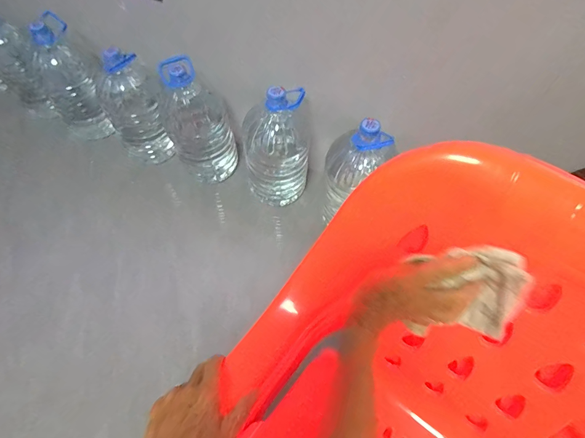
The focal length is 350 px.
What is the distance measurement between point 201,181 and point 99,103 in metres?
0.499

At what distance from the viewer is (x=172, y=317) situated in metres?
1.294

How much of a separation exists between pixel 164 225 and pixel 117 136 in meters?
0.457

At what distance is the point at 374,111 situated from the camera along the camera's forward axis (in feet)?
4.308

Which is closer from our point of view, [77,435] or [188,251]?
[77,435]

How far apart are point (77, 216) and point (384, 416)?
1667 mm

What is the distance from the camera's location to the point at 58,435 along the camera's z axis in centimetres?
114.4

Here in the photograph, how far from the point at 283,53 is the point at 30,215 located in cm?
143.3

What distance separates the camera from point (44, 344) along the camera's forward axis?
138.6 centimetres

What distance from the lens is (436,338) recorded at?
0.507 metres

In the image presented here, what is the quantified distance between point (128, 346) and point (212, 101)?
0.943 metres

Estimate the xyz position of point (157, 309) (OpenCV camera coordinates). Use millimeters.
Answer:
(-504, 338, 1321)

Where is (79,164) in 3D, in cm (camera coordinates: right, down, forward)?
(-105.6, -27.1, 175.1)

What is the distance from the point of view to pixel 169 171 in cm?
154.0

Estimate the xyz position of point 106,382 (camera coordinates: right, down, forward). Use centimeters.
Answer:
(-62.8, 55.3, 118.9)

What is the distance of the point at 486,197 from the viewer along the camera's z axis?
36.1 centimetres

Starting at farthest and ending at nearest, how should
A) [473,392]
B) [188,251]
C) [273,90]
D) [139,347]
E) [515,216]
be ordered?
[188,251] > [139,347] > [273,90] > [473,392] > [515,216]

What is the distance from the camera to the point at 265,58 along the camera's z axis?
1.313 m

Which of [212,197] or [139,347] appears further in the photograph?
[212,197]

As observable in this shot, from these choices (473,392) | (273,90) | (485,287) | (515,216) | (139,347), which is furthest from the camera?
(139,347)

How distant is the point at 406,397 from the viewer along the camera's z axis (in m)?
0.563

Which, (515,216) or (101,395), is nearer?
(515,216)
